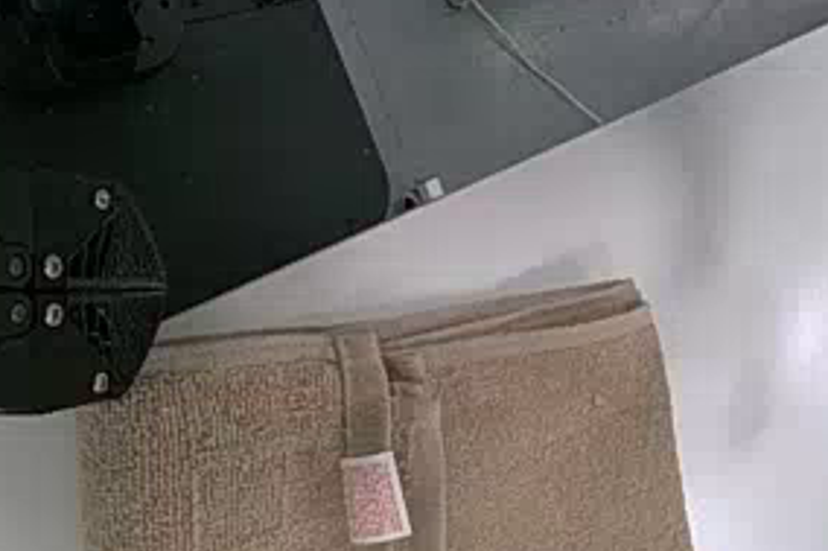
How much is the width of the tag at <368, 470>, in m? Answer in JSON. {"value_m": 0.018}
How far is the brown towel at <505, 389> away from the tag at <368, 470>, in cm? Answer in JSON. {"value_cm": 8.5}
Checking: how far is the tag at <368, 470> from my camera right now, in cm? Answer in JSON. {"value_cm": 21.7}
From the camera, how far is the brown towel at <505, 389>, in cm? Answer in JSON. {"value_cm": 27.6}
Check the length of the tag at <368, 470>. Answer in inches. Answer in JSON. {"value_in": 1.1}
